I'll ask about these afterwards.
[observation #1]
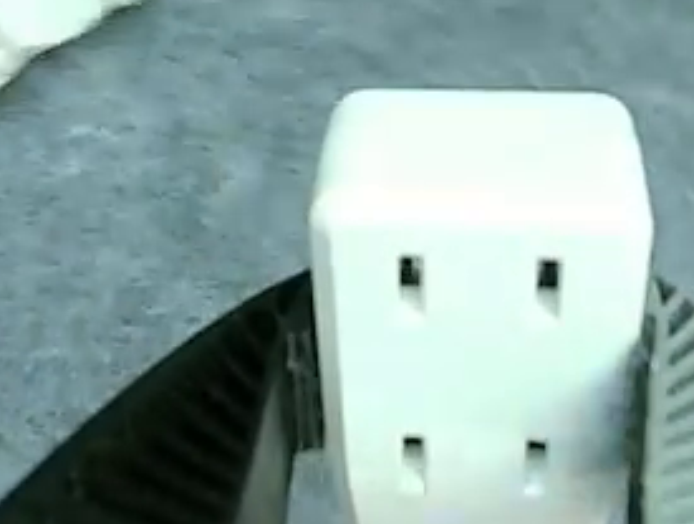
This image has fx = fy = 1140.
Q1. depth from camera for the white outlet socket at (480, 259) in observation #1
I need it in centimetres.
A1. about 11.3 cm

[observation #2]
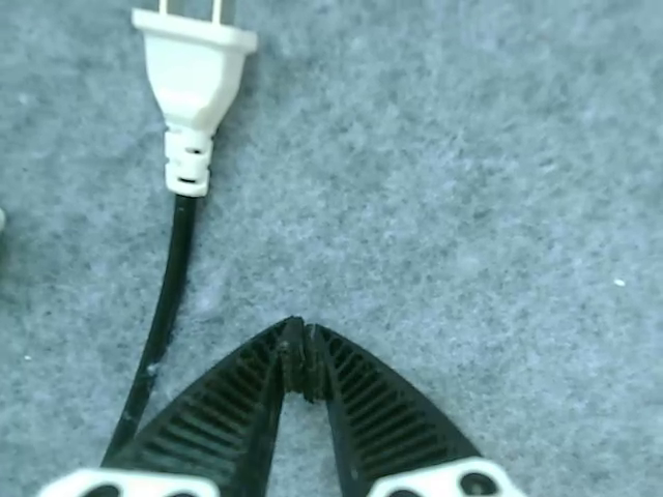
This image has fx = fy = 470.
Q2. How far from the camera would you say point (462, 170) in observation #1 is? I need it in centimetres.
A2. about 11.3 cm

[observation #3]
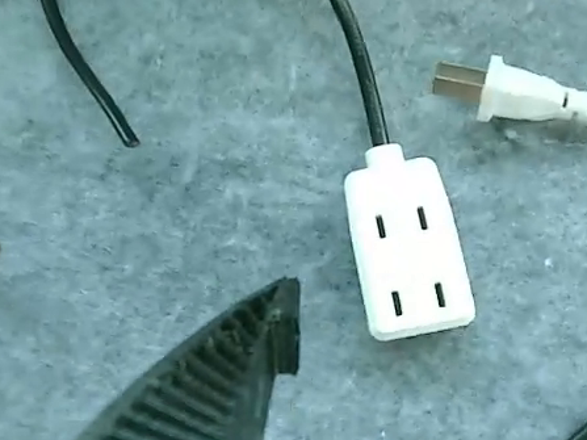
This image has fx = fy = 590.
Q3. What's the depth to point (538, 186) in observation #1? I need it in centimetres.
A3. about 11.1 cm

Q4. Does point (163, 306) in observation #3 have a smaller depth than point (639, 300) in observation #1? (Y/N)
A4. N

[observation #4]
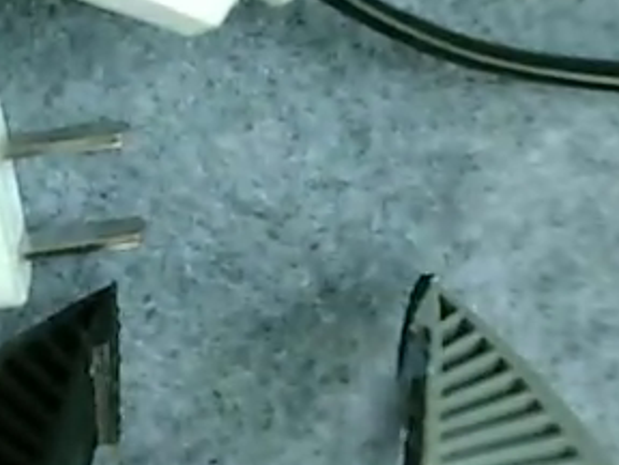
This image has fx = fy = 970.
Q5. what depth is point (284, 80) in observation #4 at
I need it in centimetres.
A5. about 13.2 cm

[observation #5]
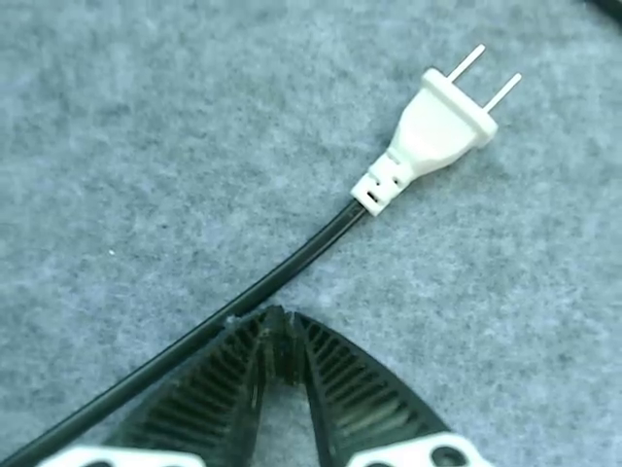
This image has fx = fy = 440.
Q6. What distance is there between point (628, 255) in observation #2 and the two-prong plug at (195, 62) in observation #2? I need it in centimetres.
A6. about 11.2 cm

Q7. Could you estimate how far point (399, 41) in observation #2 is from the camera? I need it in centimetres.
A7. about 11.1 cm

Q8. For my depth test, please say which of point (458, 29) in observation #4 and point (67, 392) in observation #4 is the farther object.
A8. point (458, 29) in observation #4

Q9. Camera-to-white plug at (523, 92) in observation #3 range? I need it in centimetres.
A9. about 16.9 cm

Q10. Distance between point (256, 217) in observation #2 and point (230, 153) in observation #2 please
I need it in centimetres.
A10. about 1.8 cm

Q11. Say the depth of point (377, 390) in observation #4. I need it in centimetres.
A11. about 15.0 cm

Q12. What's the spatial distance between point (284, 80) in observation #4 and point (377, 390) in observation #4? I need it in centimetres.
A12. about 5.0 cm

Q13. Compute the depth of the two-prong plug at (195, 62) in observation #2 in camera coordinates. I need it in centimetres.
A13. about 10.3 cm

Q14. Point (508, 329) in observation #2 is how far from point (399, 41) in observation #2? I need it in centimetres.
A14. about 7.7 cm

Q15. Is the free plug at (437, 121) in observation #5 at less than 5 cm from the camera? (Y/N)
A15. N

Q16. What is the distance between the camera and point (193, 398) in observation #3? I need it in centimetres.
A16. about 9.6 cm

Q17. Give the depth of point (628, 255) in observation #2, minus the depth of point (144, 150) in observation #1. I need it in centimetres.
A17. -7.7 cm

